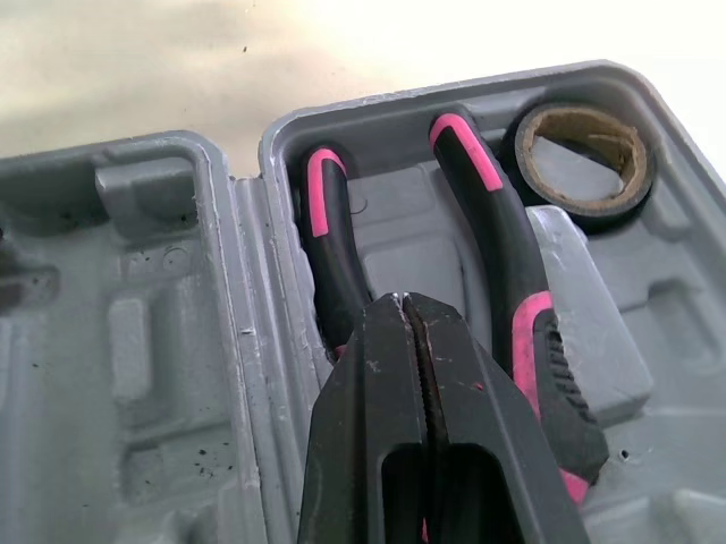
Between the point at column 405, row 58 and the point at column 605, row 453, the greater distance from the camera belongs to the point at column 405, row 58.
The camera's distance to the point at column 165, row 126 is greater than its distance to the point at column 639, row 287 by 0.027 metres.
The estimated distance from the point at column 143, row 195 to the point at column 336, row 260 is 0.055 metres.
